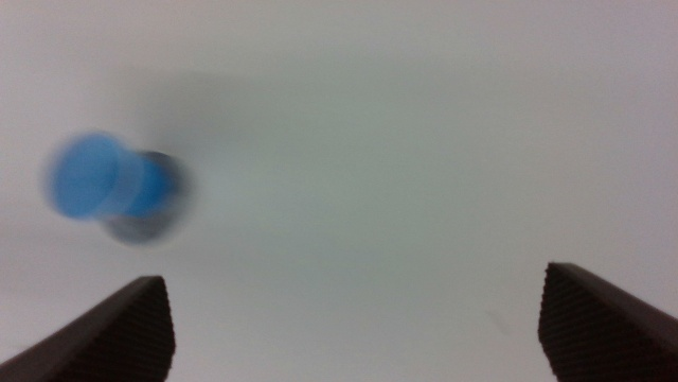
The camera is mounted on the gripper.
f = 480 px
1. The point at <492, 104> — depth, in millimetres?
approx. 382 millimetres
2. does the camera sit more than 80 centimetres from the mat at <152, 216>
no
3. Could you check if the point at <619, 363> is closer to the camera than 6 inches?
yes
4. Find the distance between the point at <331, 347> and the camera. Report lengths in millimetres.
approx. 376 millimetres
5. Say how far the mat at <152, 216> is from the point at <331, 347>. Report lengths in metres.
approx. 0.188 metres
